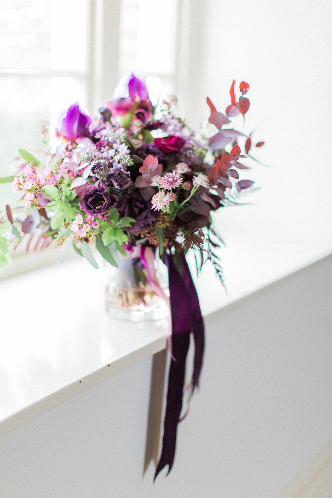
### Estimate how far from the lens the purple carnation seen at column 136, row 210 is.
1.08 m.

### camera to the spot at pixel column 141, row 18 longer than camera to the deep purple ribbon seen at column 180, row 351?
Yes.

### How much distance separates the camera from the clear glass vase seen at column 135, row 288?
1.23 m.

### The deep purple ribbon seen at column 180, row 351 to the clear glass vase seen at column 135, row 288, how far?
0.13 m.

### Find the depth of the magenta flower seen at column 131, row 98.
1.15 m.

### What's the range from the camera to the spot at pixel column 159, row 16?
1.65 m.

